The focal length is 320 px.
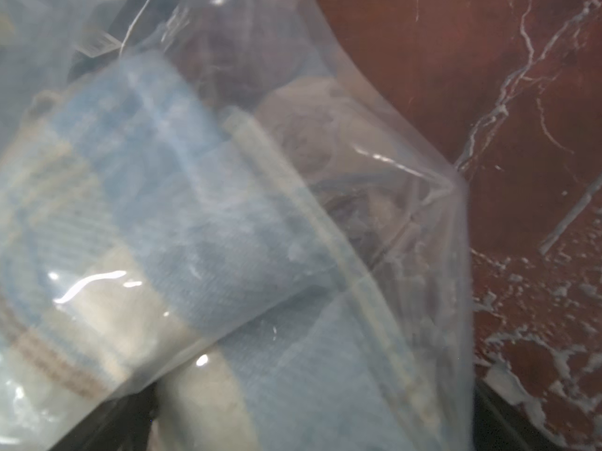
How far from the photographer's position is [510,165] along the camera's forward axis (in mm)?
126

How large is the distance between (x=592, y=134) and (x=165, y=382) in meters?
0.165

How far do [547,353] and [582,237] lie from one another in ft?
0.133

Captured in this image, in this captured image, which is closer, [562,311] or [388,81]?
[562,311]

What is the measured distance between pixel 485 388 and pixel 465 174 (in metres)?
0.079

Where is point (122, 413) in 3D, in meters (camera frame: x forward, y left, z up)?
(0.081, 0.045, -0.044)

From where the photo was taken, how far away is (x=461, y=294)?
0.126 m

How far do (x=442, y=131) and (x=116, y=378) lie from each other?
14.7 cm

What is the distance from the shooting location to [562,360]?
0.367 ft

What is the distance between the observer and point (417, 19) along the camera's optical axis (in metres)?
0.152

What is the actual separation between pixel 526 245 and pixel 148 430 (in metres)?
0.141

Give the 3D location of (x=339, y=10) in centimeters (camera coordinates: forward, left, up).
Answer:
(17.3, -2.2, 11.4)

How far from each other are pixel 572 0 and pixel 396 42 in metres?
0.069

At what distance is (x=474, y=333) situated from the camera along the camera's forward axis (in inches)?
4.90

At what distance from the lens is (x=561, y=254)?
116 mm

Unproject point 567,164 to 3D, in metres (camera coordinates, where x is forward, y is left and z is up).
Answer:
(0.118, -0.100, 0.022)

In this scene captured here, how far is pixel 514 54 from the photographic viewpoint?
131 mm

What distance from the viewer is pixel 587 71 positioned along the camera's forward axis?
0.119 m

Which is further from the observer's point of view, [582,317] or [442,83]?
[442,83]

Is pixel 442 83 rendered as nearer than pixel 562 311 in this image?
No

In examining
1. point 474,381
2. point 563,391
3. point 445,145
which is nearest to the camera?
point 474,381

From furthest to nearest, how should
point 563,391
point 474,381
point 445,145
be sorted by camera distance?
point 445,145
point 563,391
point 474,381

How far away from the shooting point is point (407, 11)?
0.509 feet
